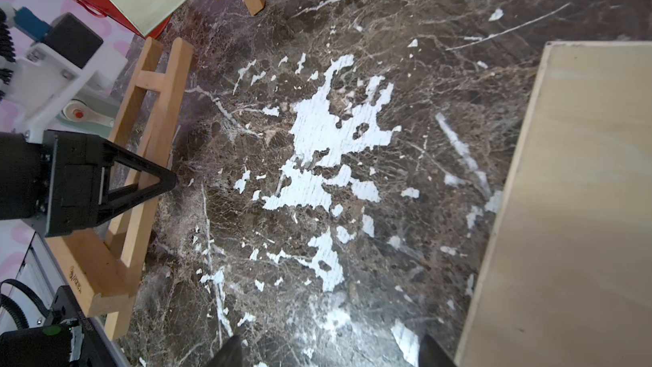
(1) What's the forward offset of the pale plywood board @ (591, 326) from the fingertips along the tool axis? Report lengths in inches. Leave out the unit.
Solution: 0.5
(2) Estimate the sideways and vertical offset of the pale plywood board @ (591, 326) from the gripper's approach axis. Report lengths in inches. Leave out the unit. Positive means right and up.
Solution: 4.5, -0.8
